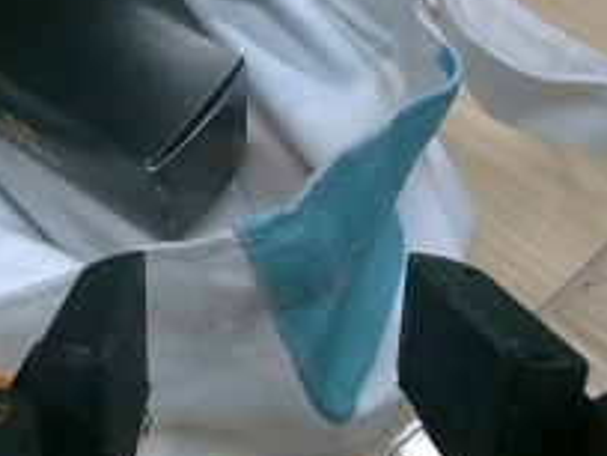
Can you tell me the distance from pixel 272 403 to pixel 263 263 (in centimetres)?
4.0

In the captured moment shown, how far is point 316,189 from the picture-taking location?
0.131 meters

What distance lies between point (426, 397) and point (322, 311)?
0.045 metres

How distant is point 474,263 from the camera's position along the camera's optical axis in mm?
255

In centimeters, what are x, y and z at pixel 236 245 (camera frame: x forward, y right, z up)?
(12.2, -1.3, -0.3)

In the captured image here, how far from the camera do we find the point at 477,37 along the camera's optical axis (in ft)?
0.605

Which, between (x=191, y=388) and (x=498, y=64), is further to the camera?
(x=498, y=64)

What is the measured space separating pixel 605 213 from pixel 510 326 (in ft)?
0.719

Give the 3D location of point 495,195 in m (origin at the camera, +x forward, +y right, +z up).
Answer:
(0.275, 0.076, 0.013)

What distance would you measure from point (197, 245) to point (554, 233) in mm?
187

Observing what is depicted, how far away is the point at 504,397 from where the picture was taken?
0.074 metres

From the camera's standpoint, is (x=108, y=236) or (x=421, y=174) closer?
(x=421, y=174)

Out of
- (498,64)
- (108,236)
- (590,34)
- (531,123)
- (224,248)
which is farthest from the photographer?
(590,34)

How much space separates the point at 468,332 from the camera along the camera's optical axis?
0.082 metres

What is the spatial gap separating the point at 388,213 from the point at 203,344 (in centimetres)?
5.9

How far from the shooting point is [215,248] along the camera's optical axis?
0.122 meters

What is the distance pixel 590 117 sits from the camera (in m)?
0.212

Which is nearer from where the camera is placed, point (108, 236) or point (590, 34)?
point (108, 236)

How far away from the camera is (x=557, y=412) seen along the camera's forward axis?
74mm

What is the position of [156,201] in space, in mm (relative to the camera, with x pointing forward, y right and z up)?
(202, -47, 9)

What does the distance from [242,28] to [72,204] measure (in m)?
0.094

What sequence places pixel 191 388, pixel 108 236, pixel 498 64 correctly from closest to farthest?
1. pixel 191 388
2. pixel 498 64
3. pixel 108 236

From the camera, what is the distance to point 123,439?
0.075 meters
